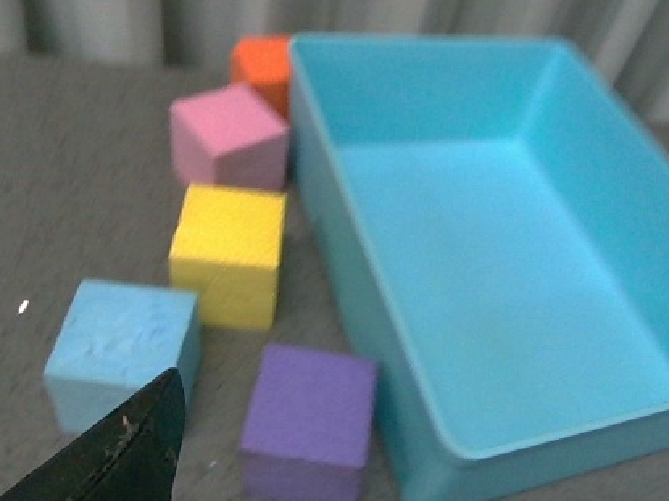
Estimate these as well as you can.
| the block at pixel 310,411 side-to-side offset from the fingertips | 4.3cm to the left |
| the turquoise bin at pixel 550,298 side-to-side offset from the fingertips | 11.2cm to the right |
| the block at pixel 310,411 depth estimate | 30.1cm |
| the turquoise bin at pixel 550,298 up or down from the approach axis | down |
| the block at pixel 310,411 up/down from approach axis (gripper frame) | 14.9cm down |
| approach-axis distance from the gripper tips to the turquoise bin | 31.2cm |
